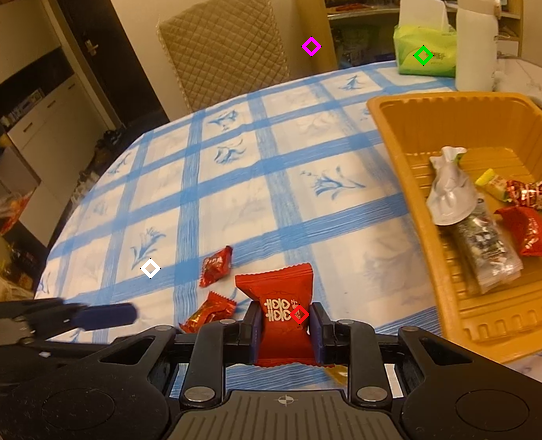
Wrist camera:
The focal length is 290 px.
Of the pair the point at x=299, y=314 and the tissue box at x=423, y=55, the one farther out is the tissue box at x=423, y=55.
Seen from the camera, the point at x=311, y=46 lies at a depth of 108 centimeters.
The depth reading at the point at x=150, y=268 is 30 centimeters.
